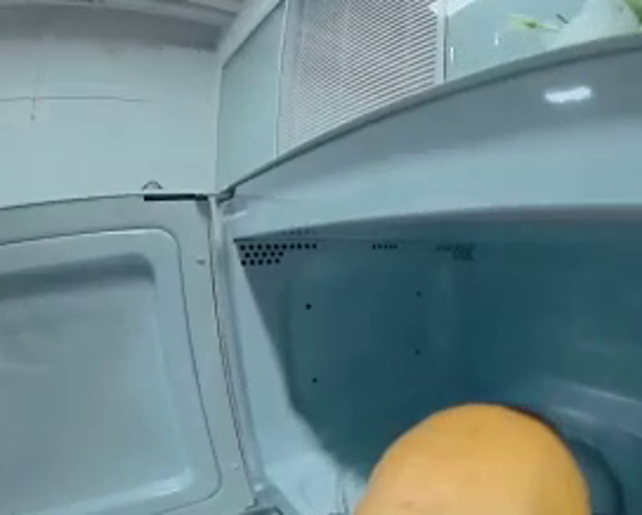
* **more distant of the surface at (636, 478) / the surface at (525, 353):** The surface at (525, 353)
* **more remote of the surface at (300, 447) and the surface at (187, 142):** The surface at (187, 142)
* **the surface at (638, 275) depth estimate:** 23 cm
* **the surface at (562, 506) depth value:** 5 cm
